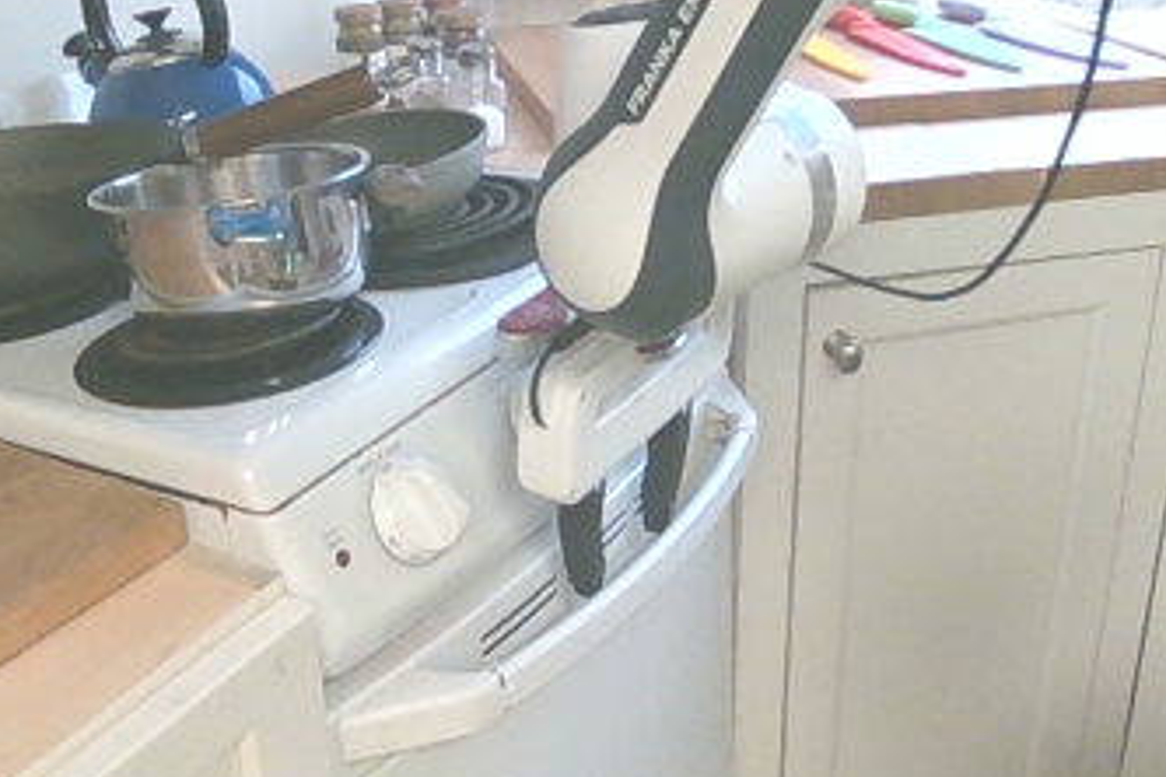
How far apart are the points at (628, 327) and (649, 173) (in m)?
0.08
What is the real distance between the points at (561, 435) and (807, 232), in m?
0.17
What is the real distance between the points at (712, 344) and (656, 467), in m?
0.09
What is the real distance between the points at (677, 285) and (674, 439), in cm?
27.7
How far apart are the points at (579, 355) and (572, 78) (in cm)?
14.9
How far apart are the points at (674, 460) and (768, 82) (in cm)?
36.8
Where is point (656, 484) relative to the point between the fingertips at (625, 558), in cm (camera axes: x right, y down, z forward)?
2.2, -4.5, 1.6
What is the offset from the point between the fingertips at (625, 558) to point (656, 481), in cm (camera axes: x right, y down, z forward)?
2.1, -4.7, 1.5
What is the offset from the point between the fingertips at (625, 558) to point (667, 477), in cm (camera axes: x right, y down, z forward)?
2.8, -5.0, 0.9
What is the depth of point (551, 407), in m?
0.74
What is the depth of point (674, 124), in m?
0.59
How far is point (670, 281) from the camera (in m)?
0.61
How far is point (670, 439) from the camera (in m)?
0.88
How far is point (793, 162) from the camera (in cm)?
65.6
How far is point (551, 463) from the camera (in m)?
0.75
